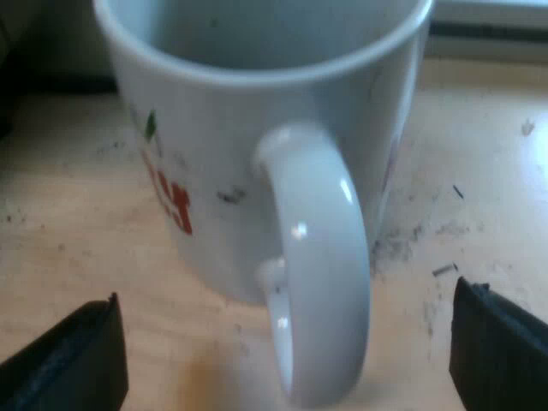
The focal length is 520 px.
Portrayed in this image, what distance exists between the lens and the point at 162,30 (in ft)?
0.515

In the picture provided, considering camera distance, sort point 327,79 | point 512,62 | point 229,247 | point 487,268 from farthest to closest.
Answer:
point 512,62 > point 487,268 > point 229,247 > point 327,79

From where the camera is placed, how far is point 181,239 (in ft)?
0.561

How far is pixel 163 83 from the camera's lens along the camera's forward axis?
0.113 meters

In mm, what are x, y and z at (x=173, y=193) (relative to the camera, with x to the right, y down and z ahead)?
(-30, -6, 145)

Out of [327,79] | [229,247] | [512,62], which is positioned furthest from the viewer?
[512,62]

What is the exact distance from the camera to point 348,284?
0.105 meters

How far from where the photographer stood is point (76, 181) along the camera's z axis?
8.74 inches

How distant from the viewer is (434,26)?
0.255m

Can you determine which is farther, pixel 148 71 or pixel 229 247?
pixel 229 247

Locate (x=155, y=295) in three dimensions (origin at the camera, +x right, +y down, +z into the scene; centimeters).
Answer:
(-4.6, 2.9, 19.0)

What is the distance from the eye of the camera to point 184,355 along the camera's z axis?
0.176 m

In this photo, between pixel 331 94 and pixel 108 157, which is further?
pixel 108 157

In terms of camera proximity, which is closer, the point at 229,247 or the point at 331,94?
the point at 331,94

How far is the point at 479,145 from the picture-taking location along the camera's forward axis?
23.3 centimetres

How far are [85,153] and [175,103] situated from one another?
5.23 inches

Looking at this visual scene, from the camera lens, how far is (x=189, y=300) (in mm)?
188

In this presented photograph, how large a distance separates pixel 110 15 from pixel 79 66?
0.456 ft

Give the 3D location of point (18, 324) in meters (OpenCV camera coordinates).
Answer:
(-0.091, 0.038, 0.184)

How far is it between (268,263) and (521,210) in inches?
4.50

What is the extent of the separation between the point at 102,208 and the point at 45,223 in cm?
2.2

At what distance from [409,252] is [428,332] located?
1.29 inches

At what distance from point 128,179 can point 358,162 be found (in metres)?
0.122
